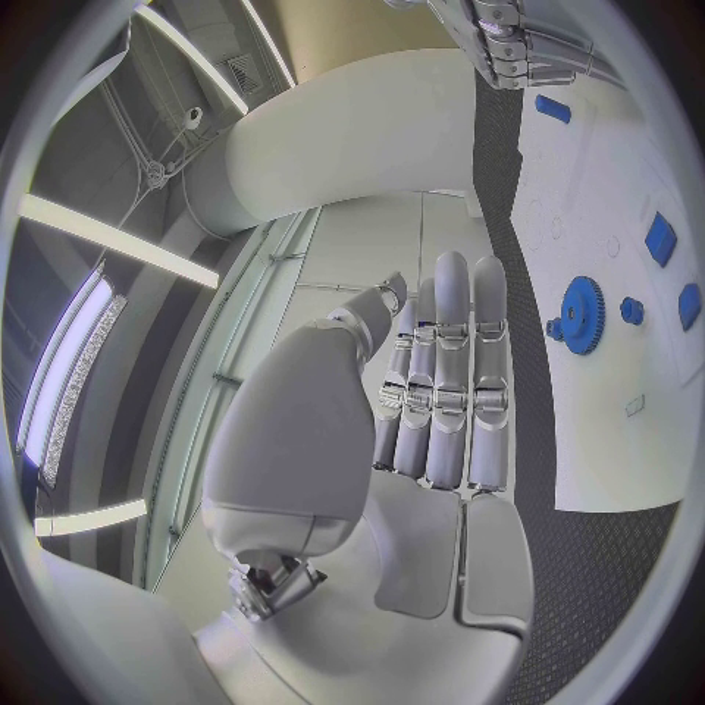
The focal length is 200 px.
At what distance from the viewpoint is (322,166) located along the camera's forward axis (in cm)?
105.7

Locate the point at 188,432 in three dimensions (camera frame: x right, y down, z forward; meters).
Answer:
(-1.298, 0.487, 1.187)

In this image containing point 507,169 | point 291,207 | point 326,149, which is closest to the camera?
point 507,169

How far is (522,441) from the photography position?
0.259 meters

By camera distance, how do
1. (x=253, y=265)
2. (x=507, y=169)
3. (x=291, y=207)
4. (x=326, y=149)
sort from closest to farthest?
(x=507, y=169) → (x=326, y=149) → (x=291, y=207) → (x=253, y=265)

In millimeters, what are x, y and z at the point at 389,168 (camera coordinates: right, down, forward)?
(206, -904, 1001)

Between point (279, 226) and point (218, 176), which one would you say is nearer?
point (218, 176)

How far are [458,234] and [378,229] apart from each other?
23.74 inches

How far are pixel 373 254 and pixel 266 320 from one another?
997 mm

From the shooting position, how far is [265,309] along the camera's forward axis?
1683 millimetres

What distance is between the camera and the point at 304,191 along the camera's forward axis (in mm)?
1233

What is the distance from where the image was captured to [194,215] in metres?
1.357

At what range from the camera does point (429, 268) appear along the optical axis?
116.6cm

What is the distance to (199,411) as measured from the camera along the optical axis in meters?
1.290

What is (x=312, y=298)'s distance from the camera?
134.3 cm

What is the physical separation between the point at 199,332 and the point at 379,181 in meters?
1.563

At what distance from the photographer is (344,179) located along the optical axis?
44.24 inches

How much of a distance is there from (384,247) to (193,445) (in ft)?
6.286

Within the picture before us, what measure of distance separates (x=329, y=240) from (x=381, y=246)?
461mm

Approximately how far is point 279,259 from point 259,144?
3.504 ft

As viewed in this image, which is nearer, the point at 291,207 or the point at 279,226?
the point at 291,207

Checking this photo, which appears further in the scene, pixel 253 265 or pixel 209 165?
pixel 253 265

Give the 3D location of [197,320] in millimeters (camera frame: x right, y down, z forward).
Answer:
(-1244, -211, 1272)
